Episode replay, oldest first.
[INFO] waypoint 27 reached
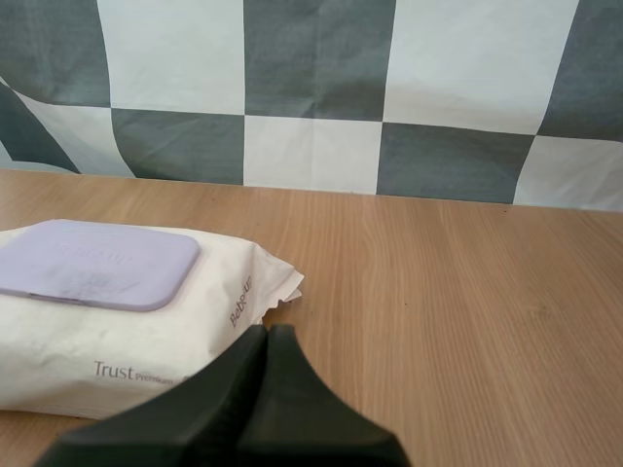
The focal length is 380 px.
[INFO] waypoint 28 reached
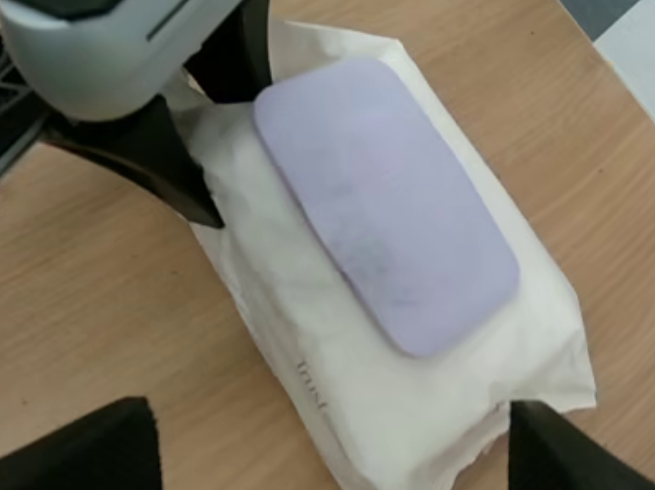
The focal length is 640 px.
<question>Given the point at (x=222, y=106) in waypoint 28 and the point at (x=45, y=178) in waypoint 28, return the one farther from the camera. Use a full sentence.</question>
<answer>Between the point at (x=222, y=106) in waypoint 28 and the point at (x=45, y=178) in waypoint 28, the greater distance from the camera belongs to the point at (x=45, y=178) in waypoint 28.</answer>
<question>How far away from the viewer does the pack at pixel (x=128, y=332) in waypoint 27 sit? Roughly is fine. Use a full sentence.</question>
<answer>The camera is separated from the pack at pixel (x=128, y=332) in waypoint 27 by 18 centimeters.</answer>
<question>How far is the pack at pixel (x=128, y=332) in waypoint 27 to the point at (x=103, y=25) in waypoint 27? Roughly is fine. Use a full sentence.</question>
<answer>As the crow flies, the pack at pixel (x=128, y=332) in waypoint 27 to the point at (x=103, y=25) in waypoint 27 is 37 centimeters.</answer>
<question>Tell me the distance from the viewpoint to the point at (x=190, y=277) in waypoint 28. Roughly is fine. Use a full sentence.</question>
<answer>The image puts the point at (x=190, y=277) in waypoint 28 at a depth of 29 centimeters.</answer>
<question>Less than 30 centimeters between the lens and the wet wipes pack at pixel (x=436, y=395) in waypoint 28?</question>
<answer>yes</answer>
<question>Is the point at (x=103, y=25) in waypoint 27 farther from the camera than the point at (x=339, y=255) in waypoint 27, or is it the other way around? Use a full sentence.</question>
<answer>For the point at (x=103, y=25) in waypoint 27 versus the point at (x=339, y=255) in waypoint 27, the deeper object is the point at (x=103, y=25) in waypoint 27.</answer>
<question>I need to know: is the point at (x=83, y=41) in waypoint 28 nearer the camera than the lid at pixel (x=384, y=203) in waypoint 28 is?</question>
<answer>yes</answer>
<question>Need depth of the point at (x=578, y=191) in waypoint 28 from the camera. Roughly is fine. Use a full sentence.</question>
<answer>The depth at the point at (x=578, y=191) in waypoint 28 is 34 centimeters.</answer>
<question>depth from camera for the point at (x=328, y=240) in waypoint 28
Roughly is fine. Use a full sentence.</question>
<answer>The z-distance from the camera to the point at (x=328, y=240) in waypoint 28 is 22 centimeters.</answer>
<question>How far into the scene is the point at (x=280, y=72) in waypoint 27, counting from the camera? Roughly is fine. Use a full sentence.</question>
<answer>Judging by eye, the point at (x=280, y=72) in waypoint 27 is 40 centimeters from the camera.</answer>
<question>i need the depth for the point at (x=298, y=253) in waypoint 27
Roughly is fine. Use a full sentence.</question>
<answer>The estimated depth of the point at (x=298, y=253) in waypoint 27 from the camera is 34 centimeters.</answer>
